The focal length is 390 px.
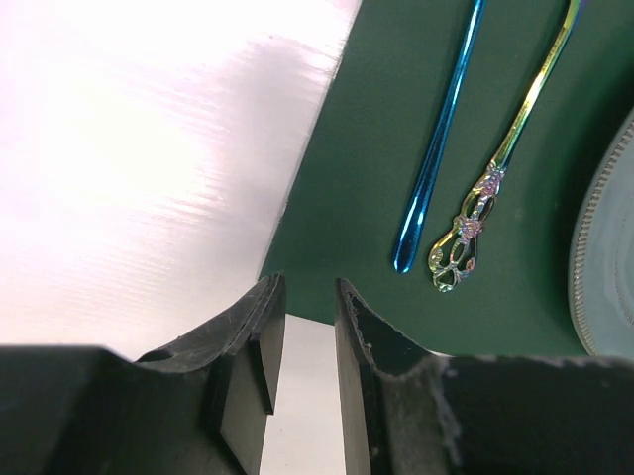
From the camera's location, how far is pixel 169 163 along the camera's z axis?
16.1 centimetres

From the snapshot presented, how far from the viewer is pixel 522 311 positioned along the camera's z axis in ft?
0.705

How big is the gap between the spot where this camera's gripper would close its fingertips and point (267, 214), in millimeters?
43

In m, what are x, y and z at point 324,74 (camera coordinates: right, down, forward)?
(0.001, -0.067, 0.154)

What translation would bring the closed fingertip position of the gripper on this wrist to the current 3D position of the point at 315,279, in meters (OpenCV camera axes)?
(0.002, 0.003, 0.042)

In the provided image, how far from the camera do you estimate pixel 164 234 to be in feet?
0.569

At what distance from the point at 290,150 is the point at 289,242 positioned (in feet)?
0.141

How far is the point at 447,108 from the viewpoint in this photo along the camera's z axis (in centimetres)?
16.3

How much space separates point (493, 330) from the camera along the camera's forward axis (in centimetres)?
21.8

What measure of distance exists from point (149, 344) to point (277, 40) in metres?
0.156

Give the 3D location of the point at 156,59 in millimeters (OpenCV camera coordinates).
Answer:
(-62, -69, 145)

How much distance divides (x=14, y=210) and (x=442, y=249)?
0.631 ft

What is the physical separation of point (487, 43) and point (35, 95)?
17.9 cm

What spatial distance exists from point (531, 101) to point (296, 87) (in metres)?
0.101

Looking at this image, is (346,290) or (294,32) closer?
(346,290)

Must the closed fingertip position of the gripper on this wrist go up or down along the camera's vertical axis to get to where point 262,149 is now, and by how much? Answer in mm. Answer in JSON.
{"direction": "up", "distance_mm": 55}

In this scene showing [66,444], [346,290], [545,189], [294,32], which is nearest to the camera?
[66,444]

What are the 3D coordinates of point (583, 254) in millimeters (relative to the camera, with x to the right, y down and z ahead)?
(123, 6, 179)

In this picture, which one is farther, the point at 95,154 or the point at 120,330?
the point at 120,330

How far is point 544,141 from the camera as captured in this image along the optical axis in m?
0.176

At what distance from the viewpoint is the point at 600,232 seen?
17.8 centimetres

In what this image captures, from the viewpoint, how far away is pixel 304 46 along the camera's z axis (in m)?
0.149

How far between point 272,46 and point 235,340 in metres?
0.116

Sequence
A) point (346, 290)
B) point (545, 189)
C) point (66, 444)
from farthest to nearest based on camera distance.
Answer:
point (545, 189)
point (346, 290)
point (66, 444)

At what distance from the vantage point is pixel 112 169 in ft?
0.524

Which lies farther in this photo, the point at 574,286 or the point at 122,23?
the point at 574,286

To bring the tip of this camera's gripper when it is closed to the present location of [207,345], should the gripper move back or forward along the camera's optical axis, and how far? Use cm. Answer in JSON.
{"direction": "back", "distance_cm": 7.0}
